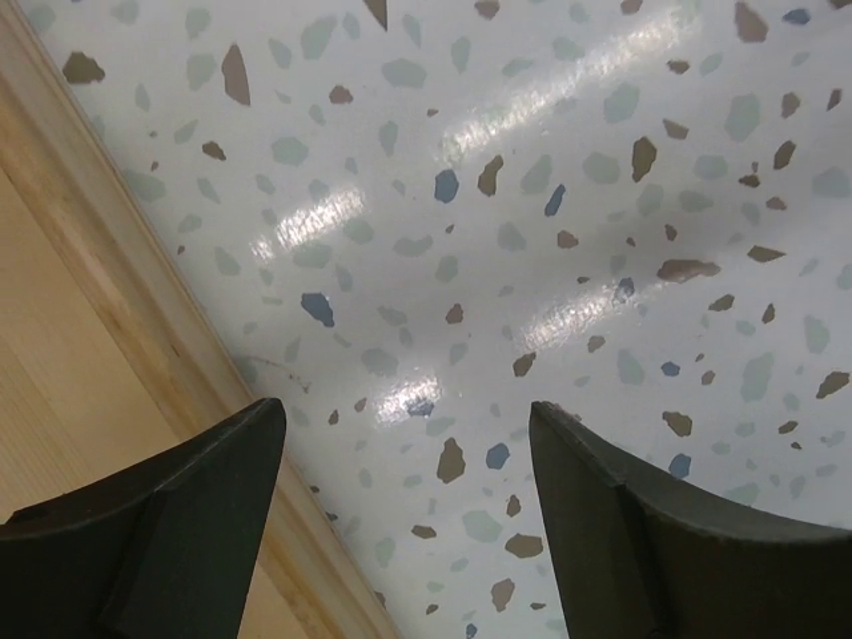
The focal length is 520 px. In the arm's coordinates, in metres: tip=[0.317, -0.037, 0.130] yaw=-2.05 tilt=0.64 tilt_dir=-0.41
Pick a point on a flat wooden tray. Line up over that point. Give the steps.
Flat wooden tray: pixel (80, 333)
Going straight down, the gripper lands at: (427, 324)
Gap right in the picture ≈ -0.177 m
Gap up in the picture ≈ -0.005 m
Picture right, in the arm's axes = (cos(yaw), sin(yaw)) = (cos(-2.05), sin(-2.05)) = (-0.461, -0.887)
Picture up, in the arm's axes = (-sin(yaw), cos(yaw)) = (0.887, -0.461)
Move = gap right × picture right + gap up × picture up = -0.177 × (-0.461, -0.887) + (-0.005) × (0.887, -0.461) = (0.077, 0.159) m
Target = tip + move = (0.317, -0.037) + (0.077, 0.159) = (0.394, 0.122) m
Length of the move = √(0.077² + 0.159²) = 0.177 m
Lined up before moving (within 0.02 m)? 0.177 ≥ 0.02, so no
